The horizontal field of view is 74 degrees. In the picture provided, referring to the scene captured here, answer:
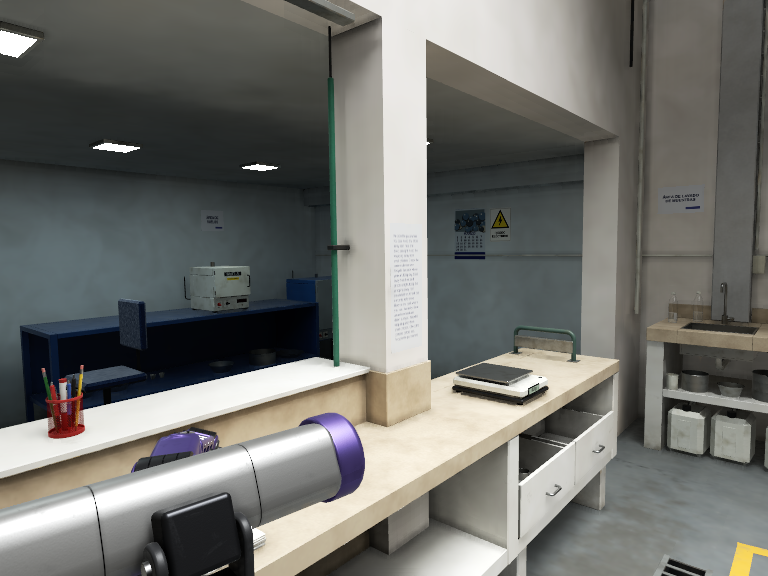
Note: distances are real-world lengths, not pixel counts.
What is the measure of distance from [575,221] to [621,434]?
2009 mm

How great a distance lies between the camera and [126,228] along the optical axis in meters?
5.449

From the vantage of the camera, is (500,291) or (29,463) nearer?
(29,463)

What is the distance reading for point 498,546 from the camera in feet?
6.768

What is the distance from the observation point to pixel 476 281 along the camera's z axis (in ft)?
18.917

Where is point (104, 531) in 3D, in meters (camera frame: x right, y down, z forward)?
(-0.165, 0.144, 0.302)

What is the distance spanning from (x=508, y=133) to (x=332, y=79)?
222.3 cm

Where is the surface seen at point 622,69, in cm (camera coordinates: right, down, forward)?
(185.1, -169.6, 397.1)

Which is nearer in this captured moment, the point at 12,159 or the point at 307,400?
the point at 307,400

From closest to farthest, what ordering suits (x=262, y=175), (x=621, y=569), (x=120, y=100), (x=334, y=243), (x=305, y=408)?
(x=305, y=408), (x=334, y=243), (x=621, y=569), (x=120, y=100), (x=262, y=175)

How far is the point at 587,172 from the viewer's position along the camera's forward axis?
416.4 cm

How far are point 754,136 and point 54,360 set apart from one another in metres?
5.713

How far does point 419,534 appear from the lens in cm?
215.6

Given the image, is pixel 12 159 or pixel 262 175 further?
pixel 262 175

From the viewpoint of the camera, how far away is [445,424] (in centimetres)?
198.5

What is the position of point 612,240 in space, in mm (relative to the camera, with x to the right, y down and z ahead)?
(1820, -378, 4075)

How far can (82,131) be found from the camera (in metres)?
3.574

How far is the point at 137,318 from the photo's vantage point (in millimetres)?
3704

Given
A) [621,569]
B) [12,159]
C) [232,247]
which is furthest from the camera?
[232,247]

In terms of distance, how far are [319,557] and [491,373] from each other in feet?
4.378

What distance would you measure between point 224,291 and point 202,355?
1049mm

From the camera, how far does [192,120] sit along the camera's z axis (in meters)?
3.308

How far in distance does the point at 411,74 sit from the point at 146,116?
2.007 meters
